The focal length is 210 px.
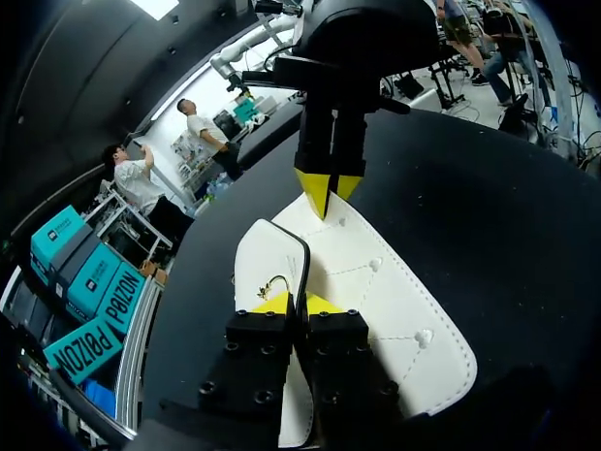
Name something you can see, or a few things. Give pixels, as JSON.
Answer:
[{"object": "thin black strap", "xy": [304, 263]}]

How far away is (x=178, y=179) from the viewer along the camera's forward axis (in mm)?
4308

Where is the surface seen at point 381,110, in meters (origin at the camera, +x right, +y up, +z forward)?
(0.170, 0.239, 0.355)

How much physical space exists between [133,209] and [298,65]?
158.38 inches

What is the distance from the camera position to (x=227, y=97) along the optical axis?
385.8 cm

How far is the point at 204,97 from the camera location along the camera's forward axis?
371.5 centimetres

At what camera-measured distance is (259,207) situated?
387 millimetres

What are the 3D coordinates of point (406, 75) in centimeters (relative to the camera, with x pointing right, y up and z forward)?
(92.1, 128.2, 123.2)

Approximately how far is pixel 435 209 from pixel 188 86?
5.35 meters

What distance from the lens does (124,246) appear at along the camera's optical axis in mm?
2360

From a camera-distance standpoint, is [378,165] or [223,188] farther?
[223,188]

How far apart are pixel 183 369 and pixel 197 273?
8.25 inches

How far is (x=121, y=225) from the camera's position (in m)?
2.46

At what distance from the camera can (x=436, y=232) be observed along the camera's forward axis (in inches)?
5.42

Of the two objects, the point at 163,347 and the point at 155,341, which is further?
the point at 155,341

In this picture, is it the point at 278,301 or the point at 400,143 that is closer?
the point at 278,301

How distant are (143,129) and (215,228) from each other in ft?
17.61

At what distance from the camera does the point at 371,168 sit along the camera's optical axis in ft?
0.81
